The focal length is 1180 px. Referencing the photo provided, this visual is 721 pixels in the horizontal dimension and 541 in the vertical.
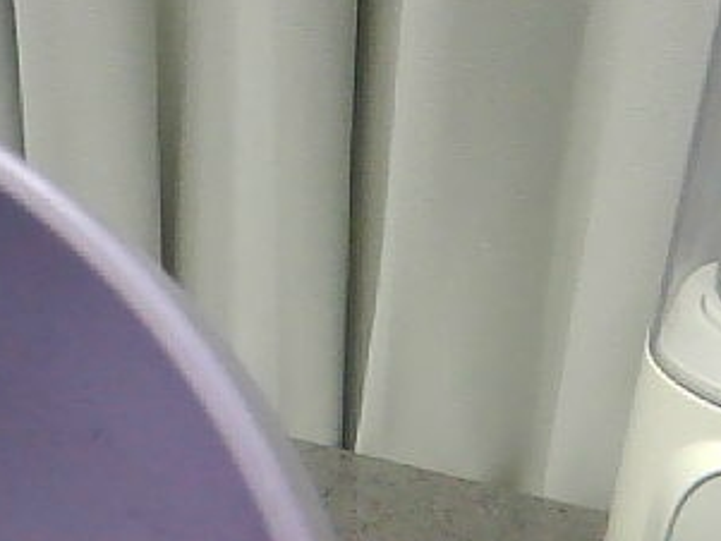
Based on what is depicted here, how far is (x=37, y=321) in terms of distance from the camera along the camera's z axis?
13.3cm

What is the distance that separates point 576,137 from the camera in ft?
2.227

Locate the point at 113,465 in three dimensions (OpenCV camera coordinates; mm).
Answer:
(-30, 23, 141)

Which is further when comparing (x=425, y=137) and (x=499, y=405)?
(x=499, y=405)

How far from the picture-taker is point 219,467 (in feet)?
0.431

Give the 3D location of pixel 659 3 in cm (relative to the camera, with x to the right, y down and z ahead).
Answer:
(15.3, -13.6, 61.9)

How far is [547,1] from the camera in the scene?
0.655 metres

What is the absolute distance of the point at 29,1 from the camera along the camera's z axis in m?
0.740

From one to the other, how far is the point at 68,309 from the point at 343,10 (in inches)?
22.72

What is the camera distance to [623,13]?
63.5cm

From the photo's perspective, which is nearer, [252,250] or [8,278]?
[8,278]

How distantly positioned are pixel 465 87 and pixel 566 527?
26.6 centimetres

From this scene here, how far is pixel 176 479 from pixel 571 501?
62.1 centimetres

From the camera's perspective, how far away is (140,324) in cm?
12.5

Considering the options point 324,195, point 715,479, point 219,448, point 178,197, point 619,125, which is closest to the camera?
point 219,448

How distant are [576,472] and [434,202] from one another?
0.188 meters

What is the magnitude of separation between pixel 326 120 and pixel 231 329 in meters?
0.164

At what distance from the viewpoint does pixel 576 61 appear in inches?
26.29

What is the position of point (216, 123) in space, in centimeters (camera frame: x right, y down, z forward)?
(-9.1, -9.3, 75.7)

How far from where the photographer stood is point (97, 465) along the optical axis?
14.2 centimetres

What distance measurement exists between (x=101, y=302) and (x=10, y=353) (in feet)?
0.060

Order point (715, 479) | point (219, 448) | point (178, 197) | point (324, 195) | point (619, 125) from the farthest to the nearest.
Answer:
point (178, 197), point (324, 195), point (619, 125), point (715, 479), point (219, 448)
